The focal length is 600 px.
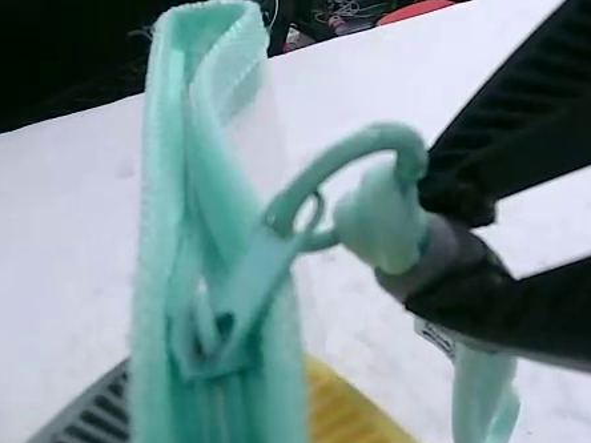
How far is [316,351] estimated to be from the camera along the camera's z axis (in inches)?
13.10

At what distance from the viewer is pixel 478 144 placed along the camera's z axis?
4.87 inches

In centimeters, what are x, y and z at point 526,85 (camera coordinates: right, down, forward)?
(4.4, -2.6, 11.9)

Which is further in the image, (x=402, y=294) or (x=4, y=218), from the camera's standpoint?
(x=4, y=218)

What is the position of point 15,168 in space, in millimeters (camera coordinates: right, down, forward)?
(-219, -42, 457)

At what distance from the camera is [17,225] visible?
0.41m

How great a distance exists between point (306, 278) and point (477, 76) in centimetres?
30.2

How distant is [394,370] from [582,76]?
236 millimetres

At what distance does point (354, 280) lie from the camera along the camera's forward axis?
0.37 m

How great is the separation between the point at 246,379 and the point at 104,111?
0.48 meters

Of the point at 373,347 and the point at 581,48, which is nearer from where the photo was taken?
the point at 581,48

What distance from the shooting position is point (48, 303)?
355 mm

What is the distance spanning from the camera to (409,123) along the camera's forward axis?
509 millimetres

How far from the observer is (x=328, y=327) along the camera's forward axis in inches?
13.60

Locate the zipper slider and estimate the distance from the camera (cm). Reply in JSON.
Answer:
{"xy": [242, 285], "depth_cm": 9.2}

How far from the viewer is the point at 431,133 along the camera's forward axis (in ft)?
1.63

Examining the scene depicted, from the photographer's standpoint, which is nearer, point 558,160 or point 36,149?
point 558,160

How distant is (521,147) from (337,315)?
0.24m
